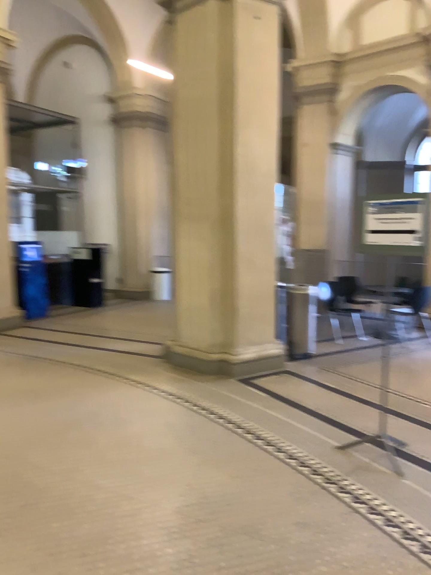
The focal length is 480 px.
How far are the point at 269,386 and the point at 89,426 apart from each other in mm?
1844

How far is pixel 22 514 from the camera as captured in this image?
2670 millimetres

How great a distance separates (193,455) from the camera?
334cm

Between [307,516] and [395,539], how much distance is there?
0.45 meters

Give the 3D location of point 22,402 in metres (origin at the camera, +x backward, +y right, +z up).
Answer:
(-4.37, -1.75, -1.10)

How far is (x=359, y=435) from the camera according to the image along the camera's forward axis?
3.68m

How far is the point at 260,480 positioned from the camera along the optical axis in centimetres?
302

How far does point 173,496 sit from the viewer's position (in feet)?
9.33

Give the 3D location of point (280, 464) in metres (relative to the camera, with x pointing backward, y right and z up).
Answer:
(-3.22, 0.44, -1.23)

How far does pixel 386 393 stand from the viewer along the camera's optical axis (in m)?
4.58

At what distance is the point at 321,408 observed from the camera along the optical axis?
4.22m

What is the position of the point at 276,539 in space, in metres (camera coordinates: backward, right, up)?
(-2.46, 0.32, -1.32)

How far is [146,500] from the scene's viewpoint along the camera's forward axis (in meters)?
2.80

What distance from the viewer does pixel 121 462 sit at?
10.6 ft

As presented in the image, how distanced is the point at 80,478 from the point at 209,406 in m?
1.49
